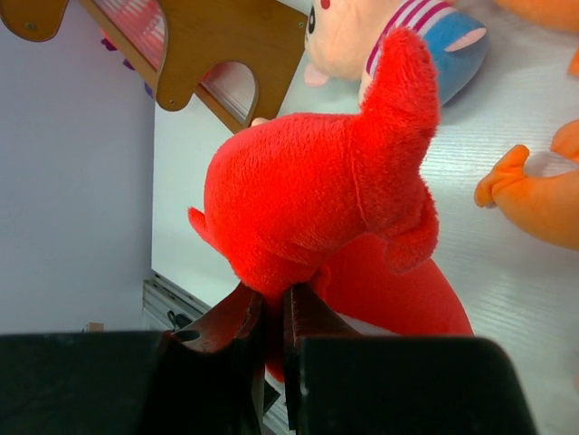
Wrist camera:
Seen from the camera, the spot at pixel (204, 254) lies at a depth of 66.6 cm.
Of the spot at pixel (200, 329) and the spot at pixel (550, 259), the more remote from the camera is the spot at pixel (550, 259).
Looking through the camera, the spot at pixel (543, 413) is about 28.6 cm away.
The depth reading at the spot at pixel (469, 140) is 31.8 cm.
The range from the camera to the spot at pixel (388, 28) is 28.9 cm.
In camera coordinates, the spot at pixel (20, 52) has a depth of 64.8 cm.
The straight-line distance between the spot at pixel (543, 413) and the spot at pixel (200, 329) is 33.3 cm.
